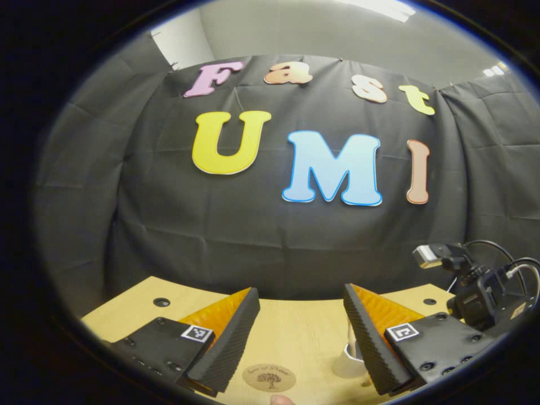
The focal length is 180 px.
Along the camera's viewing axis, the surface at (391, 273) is 63.3 cm out.
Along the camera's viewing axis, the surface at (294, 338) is 33.6 cm out.
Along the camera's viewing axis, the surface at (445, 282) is 58.1 cm out.
